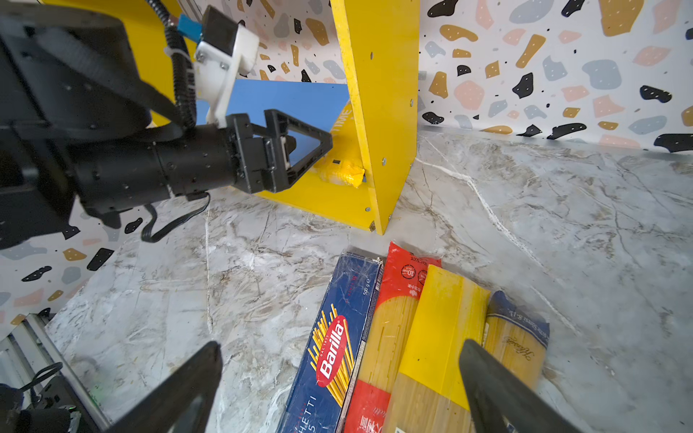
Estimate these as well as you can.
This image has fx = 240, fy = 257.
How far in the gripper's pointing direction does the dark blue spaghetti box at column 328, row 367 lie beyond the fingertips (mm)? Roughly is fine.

137

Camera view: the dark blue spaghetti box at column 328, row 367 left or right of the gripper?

left

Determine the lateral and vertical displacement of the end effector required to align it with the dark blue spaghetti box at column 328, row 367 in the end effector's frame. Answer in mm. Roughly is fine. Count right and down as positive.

-14, 222

